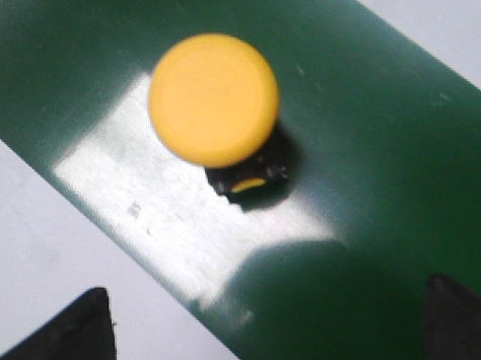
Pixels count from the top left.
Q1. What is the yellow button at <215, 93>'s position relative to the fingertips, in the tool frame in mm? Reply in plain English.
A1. Head 17 millimetres to the left, 44 millimetres up and 48 millimetres forward.

